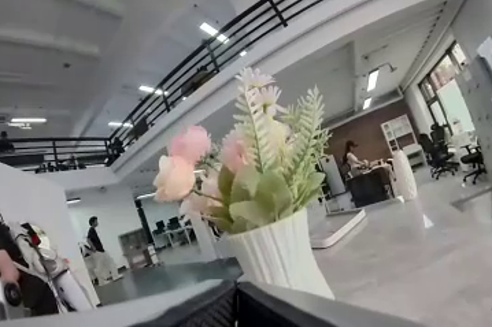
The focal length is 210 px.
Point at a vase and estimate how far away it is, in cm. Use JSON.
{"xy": [276, 255], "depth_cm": 14.9}
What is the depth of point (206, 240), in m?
3.675
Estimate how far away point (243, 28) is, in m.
2.933
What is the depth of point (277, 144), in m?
0.151
